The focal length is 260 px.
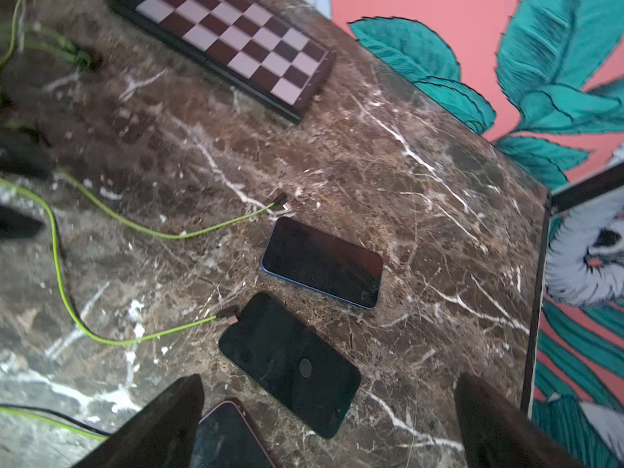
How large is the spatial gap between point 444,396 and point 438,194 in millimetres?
270

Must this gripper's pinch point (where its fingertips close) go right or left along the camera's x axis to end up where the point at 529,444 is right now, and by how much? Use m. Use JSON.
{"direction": "right", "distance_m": 0.046}

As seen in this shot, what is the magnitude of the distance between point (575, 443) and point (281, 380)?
388 mm

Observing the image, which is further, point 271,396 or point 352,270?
point 352,270

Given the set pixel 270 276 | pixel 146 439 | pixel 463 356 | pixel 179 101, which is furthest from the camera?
pixel 179 101

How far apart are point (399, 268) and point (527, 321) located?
0.223 m

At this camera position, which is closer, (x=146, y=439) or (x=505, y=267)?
(x=146, y=439)

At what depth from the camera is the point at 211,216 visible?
1.022ft

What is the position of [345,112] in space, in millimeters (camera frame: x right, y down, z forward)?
(55, -180, 421)

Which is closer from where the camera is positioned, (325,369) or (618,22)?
(325,369)

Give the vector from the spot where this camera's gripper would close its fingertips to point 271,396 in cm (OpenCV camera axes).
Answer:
(-4.6, 9.8, 16.6)

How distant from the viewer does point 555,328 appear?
0.411 meters

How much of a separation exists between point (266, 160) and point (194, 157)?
8.6 centimetres

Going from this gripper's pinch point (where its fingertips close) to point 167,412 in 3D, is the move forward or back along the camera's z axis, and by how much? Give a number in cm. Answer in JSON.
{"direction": "back", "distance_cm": 1.7}

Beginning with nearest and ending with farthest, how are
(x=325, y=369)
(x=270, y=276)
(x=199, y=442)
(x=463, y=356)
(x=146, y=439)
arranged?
(x=146, y=439), (x=199, y=442), (x=325, y=369), (x=270, y=276), (x=463, y=356)

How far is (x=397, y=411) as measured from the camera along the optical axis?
0.287 meters

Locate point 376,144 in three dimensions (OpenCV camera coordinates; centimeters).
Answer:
(10.3, -13.1, 41.5)

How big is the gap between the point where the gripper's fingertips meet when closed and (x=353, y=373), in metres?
0.213

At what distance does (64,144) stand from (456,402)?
16.05 inches

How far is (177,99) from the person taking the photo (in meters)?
0.353

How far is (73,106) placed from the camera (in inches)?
12.44

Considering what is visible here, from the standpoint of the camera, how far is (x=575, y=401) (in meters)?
0.334

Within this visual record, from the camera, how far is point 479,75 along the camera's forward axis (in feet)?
1.533

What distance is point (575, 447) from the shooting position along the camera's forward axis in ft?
1.011

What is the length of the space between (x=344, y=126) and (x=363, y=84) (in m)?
0.102

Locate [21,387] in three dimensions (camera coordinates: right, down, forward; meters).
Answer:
(-0.237, 0.117, 0.225)

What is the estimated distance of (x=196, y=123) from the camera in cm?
34.8
